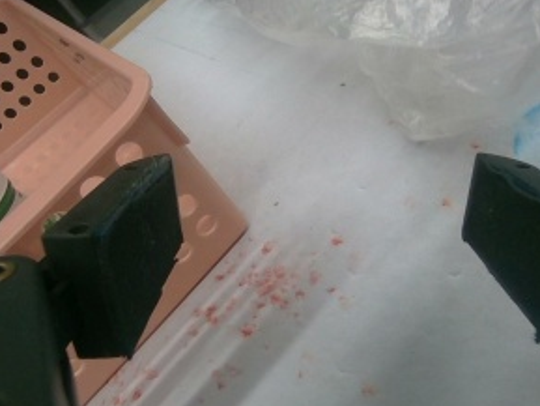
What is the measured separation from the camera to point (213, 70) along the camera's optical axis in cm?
29.1

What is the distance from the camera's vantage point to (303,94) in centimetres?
22.9

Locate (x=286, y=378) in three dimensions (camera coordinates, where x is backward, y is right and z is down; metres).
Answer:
(-0.142, 0.006, 0.062)

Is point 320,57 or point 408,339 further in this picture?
point 320,57

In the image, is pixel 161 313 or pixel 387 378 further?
pixel 161 313

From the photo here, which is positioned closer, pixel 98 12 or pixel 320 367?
pixel 320 367

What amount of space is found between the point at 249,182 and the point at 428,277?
10.2cm

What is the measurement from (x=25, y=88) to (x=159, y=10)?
0.145m

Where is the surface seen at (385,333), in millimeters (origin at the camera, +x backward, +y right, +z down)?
(-135, 40, 45)

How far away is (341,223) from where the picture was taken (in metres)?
0.169

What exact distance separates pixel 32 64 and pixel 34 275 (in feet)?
1.082

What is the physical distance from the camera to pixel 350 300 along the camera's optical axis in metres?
0.148

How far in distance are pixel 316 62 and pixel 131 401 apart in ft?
0.649

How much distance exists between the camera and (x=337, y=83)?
0.727 feet

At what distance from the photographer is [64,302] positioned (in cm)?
7.3

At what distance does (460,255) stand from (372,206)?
41mm

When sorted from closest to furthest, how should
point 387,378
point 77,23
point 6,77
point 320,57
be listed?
point 387,378, point 320,57, point 6,77, point 77,23

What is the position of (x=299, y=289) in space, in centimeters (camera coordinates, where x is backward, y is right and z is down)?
(-16.0, 1.2, 3.4)

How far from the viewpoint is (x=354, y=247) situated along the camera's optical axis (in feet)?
0.524

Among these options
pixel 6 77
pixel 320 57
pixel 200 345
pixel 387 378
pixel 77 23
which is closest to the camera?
pixel 387 378

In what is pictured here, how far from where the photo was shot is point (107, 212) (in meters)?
0.079

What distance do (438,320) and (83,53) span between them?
0.178 meters

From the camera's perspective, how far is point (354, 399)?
0.421 feet
